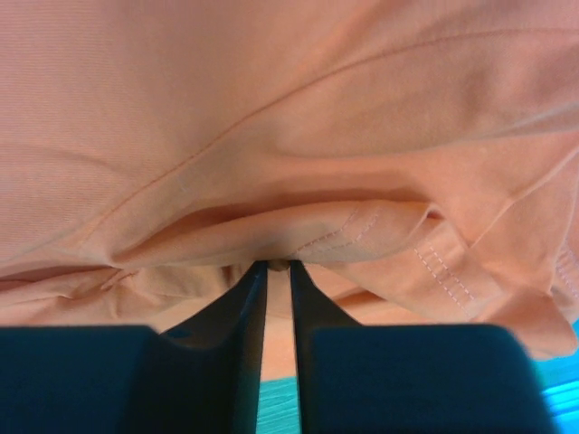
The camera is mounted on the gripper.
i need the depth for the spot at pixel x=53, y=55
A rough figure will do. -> 3 inches
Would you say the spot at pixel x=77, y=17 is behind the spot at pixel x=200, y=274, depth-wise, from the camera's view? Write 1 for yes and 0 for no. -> 0
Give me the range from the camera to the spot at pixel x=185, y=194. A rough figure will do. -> 5 inches
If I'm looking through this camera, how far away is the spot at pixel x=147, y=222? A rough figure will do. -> 5 inches
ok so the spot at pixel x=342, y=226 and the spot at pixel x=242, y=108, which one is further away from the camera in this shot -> the spot at pixel x=342, y=226
